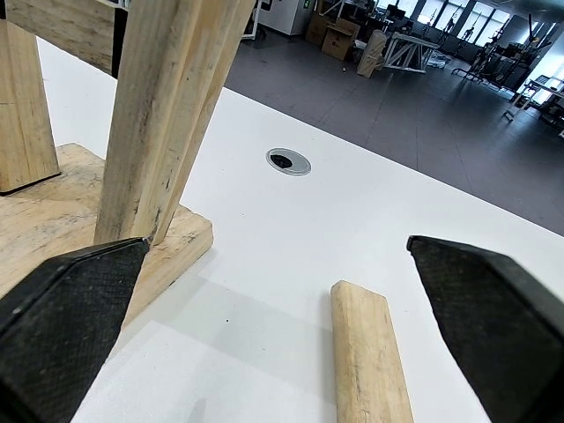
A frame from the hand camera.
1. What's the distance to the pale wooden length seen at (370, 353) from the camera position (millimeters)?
I'd estimate 155mm.
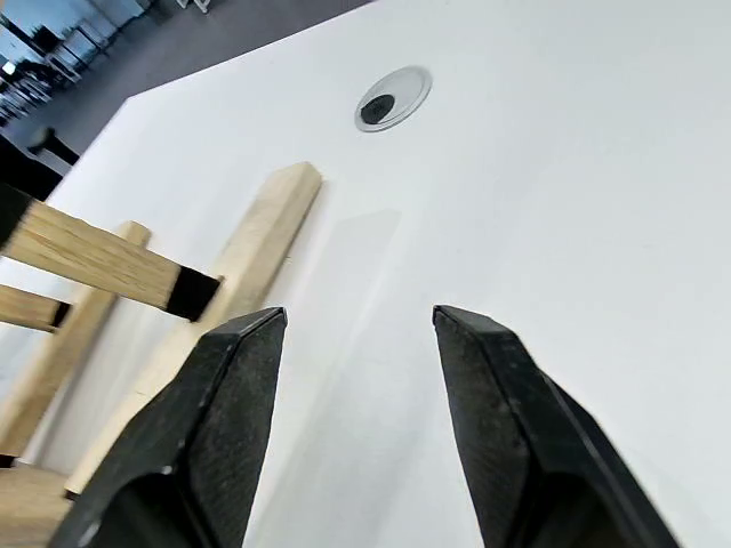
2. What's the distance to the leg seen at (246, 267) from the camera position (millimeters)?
I'd estimate 226mm.
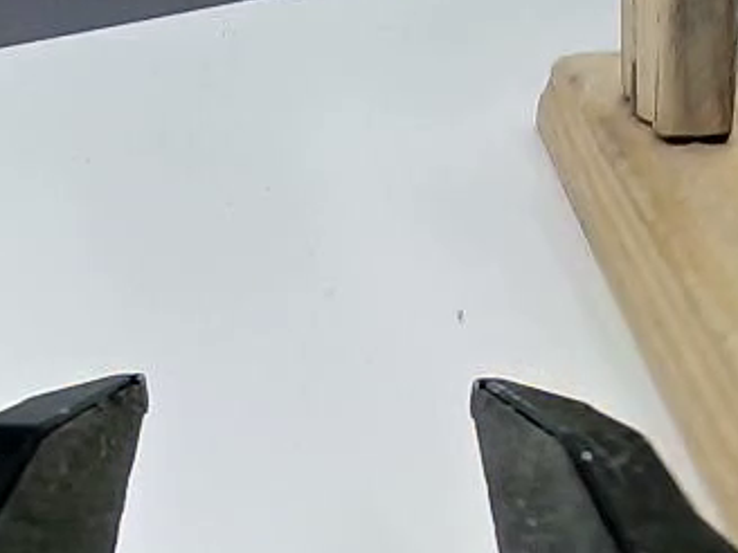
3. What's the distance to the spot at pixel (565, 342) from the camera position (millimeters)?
I'd estimate 176mm.
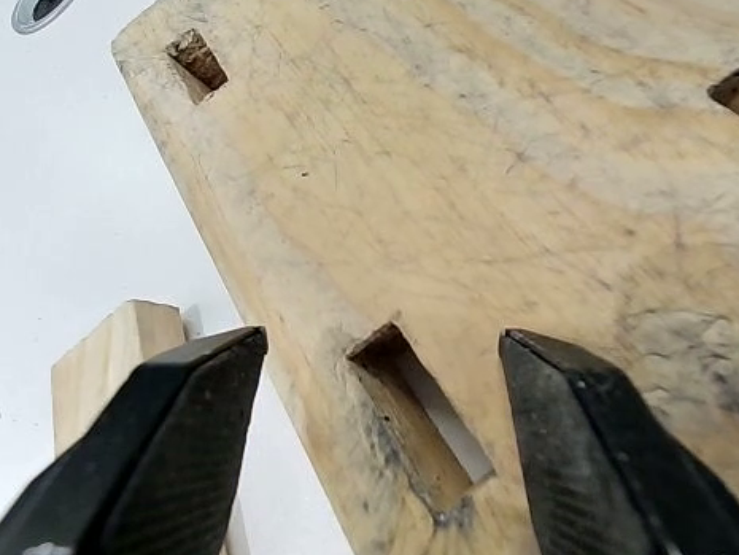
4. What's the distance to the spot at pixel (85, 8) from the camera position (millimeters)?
I'd estimate 276mm.
